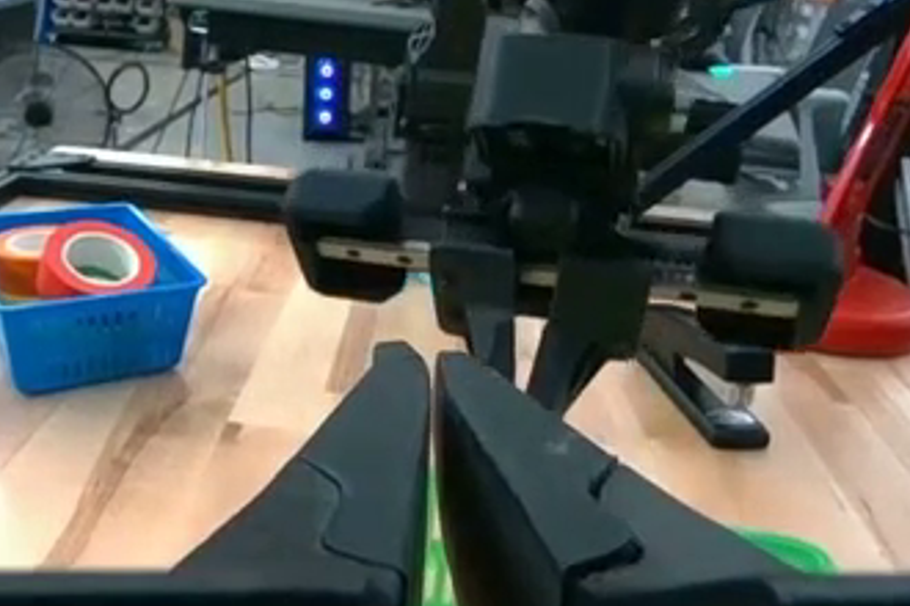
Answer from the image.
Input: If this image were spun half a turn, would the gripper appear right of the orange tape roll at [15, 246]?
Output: no
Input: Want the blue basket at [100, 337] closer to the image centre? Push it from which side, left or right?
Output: left
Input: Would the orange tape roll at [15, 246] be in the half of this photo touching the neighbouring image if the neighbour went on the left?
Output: yes
